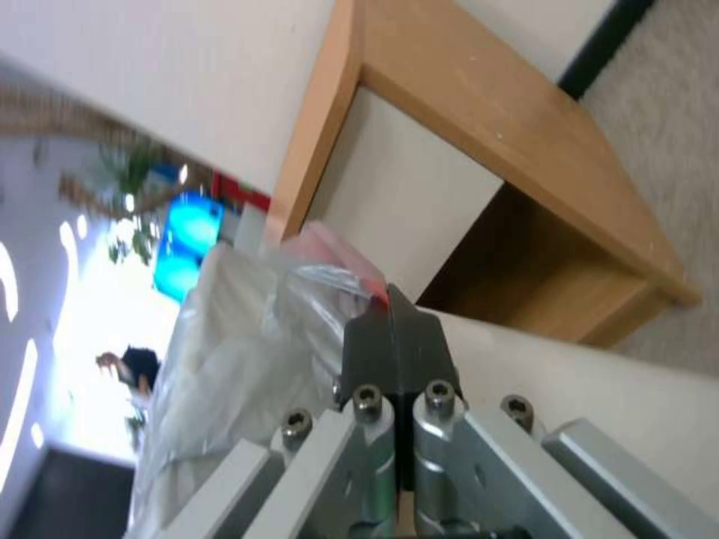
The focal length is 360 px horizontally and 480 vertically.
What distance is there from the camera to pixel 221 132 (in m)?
0.713

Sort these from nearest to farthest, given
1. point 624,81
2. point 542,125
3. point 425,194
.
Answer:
point 425,194 < point 542,125 < point 624,81

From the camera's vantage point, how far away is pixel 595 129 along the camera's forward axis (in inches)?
23.30

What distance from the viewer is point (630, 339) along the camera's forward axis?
475mm

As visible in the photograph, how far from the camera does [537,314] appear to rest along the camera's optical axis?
0.532 metres

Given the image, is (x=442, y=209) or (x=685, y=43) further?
(x=685, y=43)

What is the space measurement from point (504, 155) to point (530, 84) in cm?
26.3

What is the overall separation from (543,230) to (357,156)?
0.370 meters

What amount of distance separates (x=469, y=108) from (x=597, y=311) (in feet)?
0.889

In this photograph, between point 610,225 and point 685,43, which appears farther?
point 685,43

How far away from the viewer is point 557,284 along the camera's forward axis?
513 mm

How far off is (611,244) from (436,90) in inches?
8.67

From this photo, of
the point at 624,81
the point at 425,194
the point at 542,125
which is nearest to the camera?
the point at 425,194

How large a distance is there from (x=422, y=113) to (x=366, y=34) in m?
0.069

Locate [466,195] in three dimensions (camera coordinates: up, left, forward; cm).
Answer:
(5.6, -10.1, 35.2)

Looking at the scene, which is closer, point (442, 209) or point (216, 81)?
point (442, 209)

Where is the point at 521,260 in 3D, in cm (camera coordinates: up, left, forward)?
(1.5, -25.7, 58.6)

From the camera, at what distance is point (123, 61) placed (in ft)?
2.100

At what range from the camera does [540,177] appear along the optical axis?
34.2cm

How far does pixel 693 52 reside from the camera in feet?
1.666

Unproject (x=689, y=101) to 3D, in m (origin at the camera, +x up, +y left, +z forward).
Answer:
(0.175, -0.447, 0.495)

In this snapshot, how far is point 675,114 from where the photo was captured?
507mm

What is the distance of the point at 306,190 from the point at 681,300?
440mm
